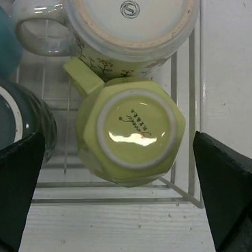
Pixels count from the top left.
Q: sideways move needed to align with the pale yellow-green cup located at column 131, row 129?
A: 0.3 in right
